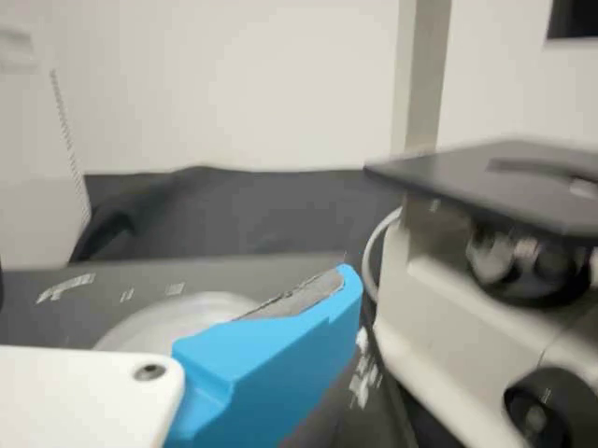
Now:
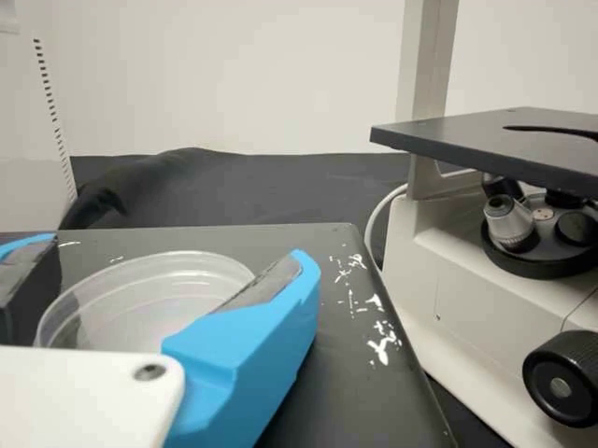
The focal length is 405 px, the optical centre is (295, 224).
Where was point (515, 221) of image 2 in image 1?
[496, 259]
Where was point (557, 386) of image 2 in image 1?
[532, 416]
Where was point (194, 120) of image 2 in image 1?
[203, 140]
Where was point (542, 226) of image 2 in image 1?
[523, 262]
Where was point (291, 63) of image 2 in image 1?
[296, 85]
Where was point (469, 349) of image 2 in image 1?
[458, 376]
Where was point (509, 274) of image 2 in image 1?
[493, 305]
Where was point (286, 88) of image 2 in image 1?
[291, 108]
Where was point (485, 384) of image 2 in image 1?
[472, 410]
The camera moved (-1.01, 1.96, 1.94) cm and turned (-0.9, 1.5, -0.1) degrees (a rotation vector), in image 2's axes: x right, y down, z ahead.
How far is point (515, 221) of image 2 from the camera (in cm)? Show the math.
Match in image 1: (496, 259)
Lens distortion: small
Without the rotation = (496, 259) rotated by (0.9, -1.5, 0.1) degrees = (483, 253)
Disparity in x = 483 - 515 = -32 px
Pixels from centre = 483 - 295 = 188 px
Depth = (focal length × move right - pixels from centre × move ahead) / disparity = (405 × (-1.01) - 188 × 1.94) / (-32) = (-409.05 - 364.72) / (-32) = -773.77 / (-32) = 24.2 cm
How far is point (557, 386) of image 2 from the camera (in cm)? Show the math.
Match in image 1: (532, 416)
Lens distortion: small
Without the rotation = (532, 416) rotated by (0.9, -1.5, 0.1) degrees = (516, 406)
Disparity in x = 516 - 557 = -41 px
Pixels from centre = 516 - 295 = 221 px
Depth = (focal length × move right - pixels from centre × move ahead) / disparity = (405 × (-1.01) - 221 × 1.94) / (-41) = (-409.05 - 428.74) / (-41) = -837.79 / (-41) = 20.4 cm
